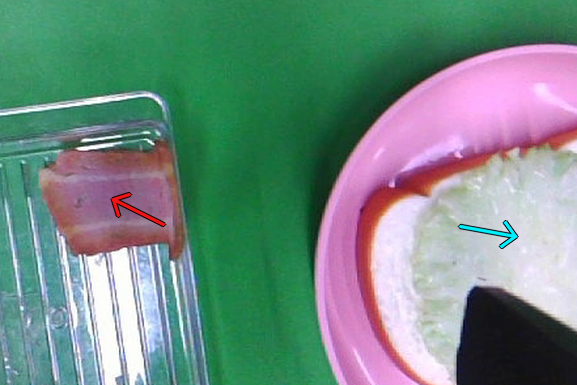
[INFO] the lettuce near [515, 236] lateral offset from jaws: 14.2 centimetres right.
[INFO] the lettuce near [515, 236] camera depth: 28.7 centimetres.
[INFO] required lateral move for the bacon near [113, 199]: Left.
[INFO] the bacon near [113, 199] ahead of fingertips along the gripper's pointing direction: 17.6 centimetres.
